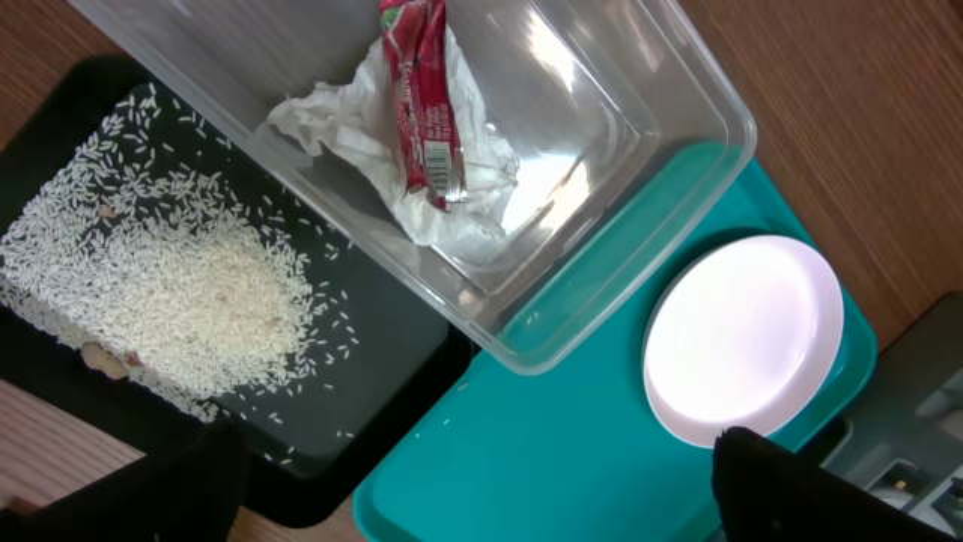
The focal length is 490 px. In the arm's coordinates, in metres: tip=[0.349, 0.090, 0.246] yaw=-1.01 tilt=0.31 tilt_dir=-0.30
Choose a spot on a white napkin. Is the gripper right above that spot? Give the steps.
White napkin: at (339, 119)
Where the gripper would land: (398, 235)
Error right in the picture ≈ -0.031 m
Error up in the picture ≈ 0.069 m
Picture right, in the arm's axes = (cos(yaw), sin(yaw)) = (cos(-1.01), sin(-1.01)) = (0.532, -0.847)
Picture up, in the arm's axes = (-sin(yaw), cos(yaw)) = (0.847, 0.532)
Move = error right × picture right + error up × picture up = -0.031 × (0.532, -0.847) + 0.069 × (0.847, 0.532) = (0.042, 0.063) m
New position = tip + move = (0.349, 0.090) + (0.042, 0.063) = (0.391, 0.153) m
Distance to move = √(0.042² + 0.063²) = 0.076 m
Lined up (within 0.02 m)? 0.076 ≥ 0.02, so no
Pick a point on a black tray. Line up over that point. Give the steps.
Black tray: at (295, 491)
Where the gripper would land: (398, 235)
Error right in the picture ≈ -0.081 m
Error up in the picture ≈ -0.193 m
Picture right, in the arm's axes = (cos(yaw), sin(yaw)) = (cos(-1.01), sin(-1.01)) = (0.532, -0.847)
Picture up, in the arm's axes = (-sin(yaw), cos(yaw)) = (0.847, 0.532)
Move = error right × picture right + error up × picture up = -0.081 × (0.532, -0.847) + (-0.193) × (0.847, 0.532) = (-0.207, -0.034) m
New position = tip + move = (0.349, 0.090) + (-0.207, -0.034) = (0.142, 0.056) m
Distance to move = √((-0.207)² + (-0.034)²) = 0.210 m
Lined up already (within 0.02 m)? 0.210 ≥ 0.02, so no
